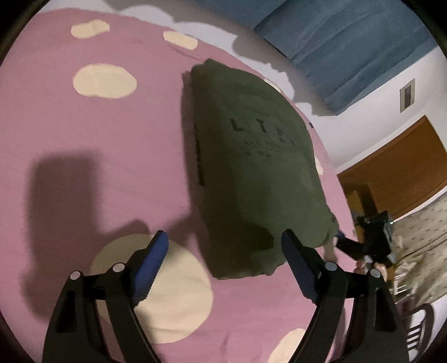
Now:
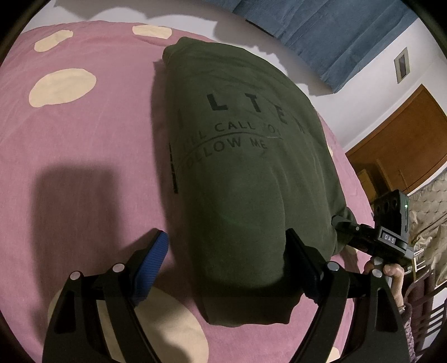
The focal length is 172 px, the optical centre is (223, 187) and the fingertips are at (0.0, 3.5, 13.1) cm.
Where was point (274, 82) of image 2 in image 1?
[278, 110]
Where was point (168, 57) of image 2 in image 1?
[196, 75]
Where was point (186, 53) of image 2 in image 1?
[212, 77]
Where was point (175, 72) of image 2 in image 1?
[203, 92]
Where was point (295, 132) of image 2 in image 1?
[291, 151]
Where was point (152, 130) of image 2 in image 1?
[183, 135]
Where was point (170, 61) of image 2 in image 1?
[198, 80]
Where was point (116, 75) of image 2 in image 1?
[153, 82]
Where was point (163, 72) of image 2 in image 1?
[190, 86]
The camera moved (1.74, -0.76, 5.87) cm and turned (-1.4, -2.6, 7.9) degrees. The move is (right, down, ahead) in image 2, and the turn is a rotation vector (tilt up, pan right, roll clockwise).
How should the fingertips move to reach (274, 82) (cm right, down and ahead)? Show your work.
Match in image 1: (278, 110)
Lens distortion: too large to triangulate
Estimated depth ≈ 16.2 cm
Right of the camera ≈ 5.7 cm
Down from the camera ≈ -11.8 cm
Offset = (right, down, depth) − fingertips = (5.7, -11.8, 16.2) − (0.0, 3.5, 13.1) = (5.7, -15.3, 3.1) cm
Is that point where the fingertips would close? no
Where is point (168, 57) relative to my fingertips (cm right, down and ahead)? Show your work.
Match in image 1: (196, 75)
Lens distortion: too large to triangulate
Estimated depth ≈ 17.3 cm
Right of the camera ≈ -7.4 cm
Down from the camera ≈ -17.4 cm
Offset = (right, down, depth) − fingertips = (-7.4, -17.4, 17.3) − (0.0, 3.5, 13.1) = (-7.4, -20.9, 4.2) cm
Is that point where the fingertips would close? no
